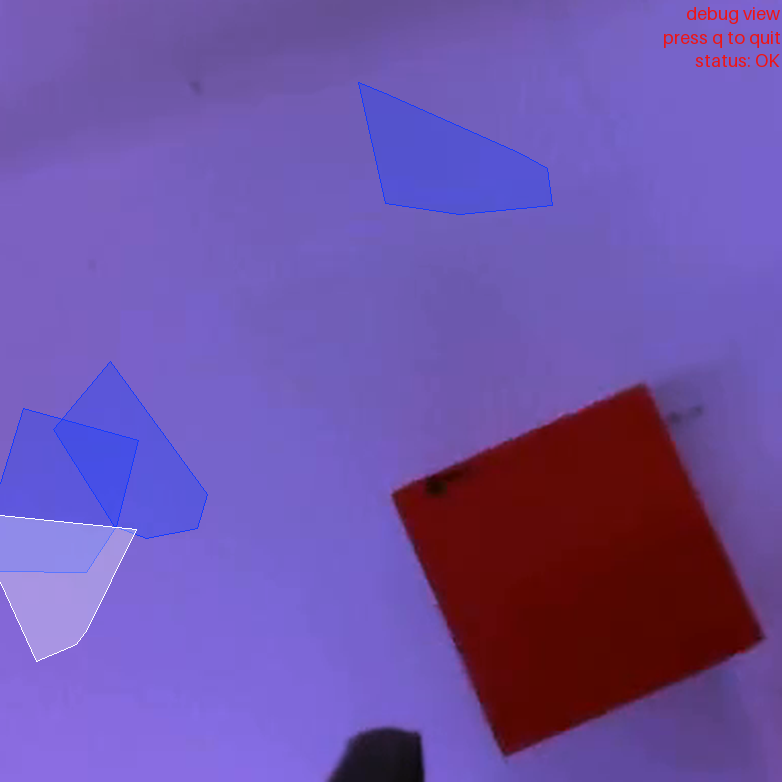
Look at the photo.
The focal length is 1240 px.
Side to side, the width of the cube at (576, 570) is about 5 centimeters.
